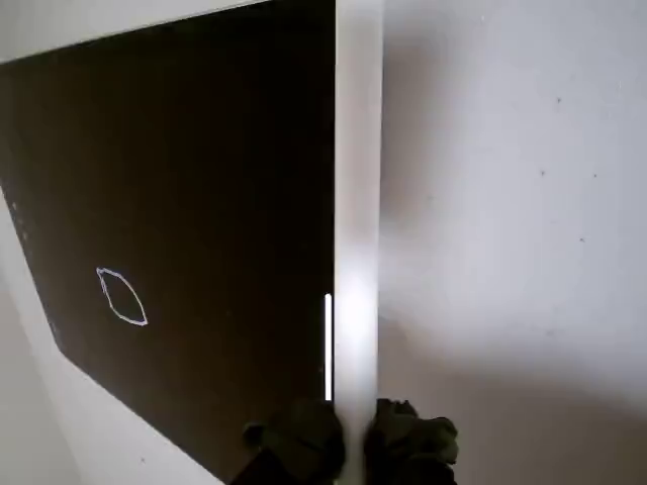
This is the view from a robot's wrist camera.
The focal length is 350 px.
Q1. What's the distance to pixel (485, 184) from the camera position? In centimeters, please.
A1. Around 6.7 cm.

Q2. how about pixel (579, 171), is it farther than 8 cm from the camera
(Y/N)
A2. N.

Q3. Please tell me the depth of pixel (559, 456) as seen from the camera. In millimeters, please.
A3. Around 77 mm.

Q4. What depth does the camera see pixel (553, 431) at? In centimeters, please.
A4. Around 7.6 cm.

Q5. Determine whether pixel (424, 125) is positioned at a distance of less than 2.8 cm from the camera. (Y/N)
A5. N.

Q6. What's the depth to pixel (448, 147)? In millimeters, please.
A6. Around 69 mm.

